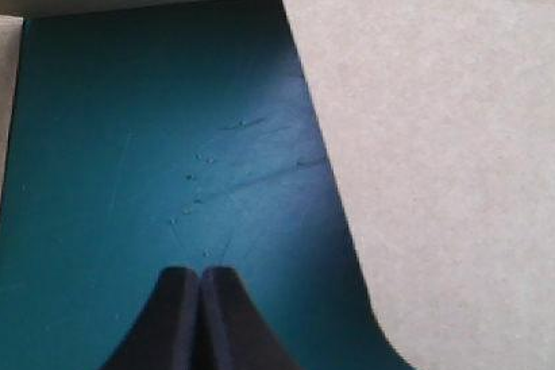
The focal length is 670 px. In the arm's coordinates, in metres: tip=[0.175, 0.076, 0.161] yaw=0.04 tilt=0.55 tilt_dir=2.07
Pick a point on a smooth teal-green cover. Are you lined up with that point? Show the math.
Smooth teal-green cover: at (166, 138)
Spot straight below the gripper: (273, 276)
Error right in the image: about -0.037 m
Error up in the image: about 0.047 m
Image right, in the arm's axes = (cos(yaw), sin(yaw)) = (cos(0.04), sin(0.04)) = (0.999, 0.040)
Image up, in the arm's axes = (-sin(yaw), cos(yaw)) = (-0.040, 0.999)
Move = error right * image right + error up * image up = -0.037 * (0.999, 0.040) + 0.047 * (-0.040, 0.999) = (-0.039, 0.045) m
Target = tip + move = (0.175, 0.076) + (-0.039, 0.045) = (0.136, 0.121) m
Length of the move = sqrt((-0.039)^2 + 0.045^2) = 0.060 m
Lined up (within 0.02 m)? 0.060 >= 0.02, so no
